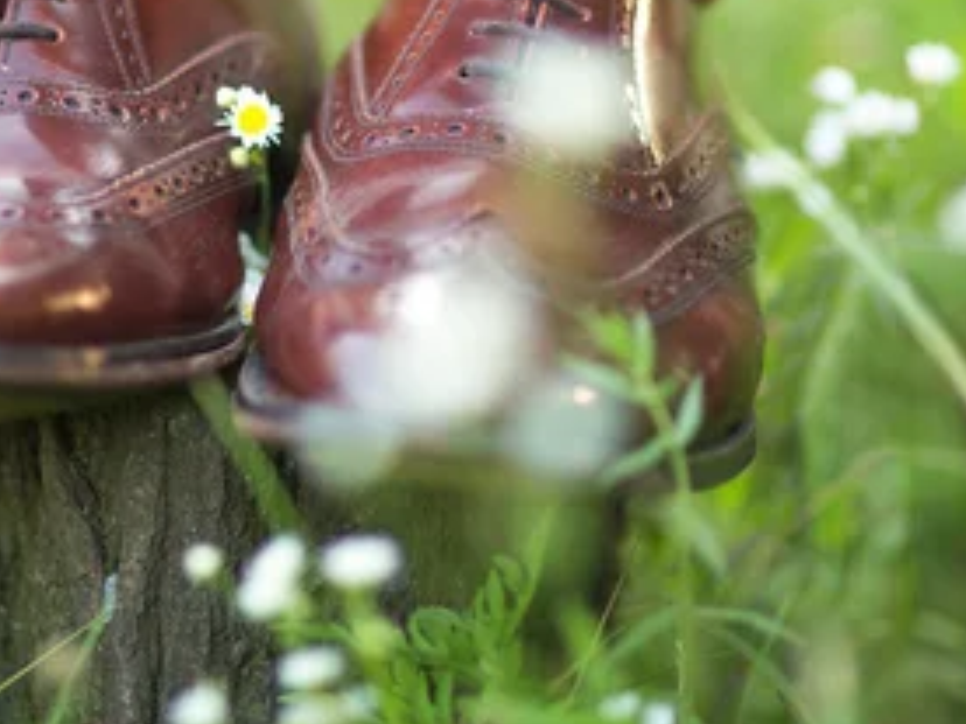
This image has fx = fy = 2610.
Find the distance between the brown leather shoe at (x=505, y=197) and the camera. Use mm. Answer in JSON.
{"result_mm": 574}
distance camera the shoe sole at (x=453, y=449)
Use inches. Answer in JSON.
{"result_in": 21}
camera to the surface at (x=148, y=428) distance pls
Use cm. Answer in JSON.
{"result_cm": 60}
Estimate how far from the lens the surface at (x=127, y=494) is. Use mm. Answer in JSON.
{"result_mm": 604}
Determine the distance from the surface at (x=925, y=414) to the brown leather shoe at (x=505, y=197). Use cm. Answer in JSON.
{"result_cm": 25}
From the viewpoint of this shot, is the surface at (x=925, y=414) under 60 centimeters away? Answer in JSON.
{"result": false}
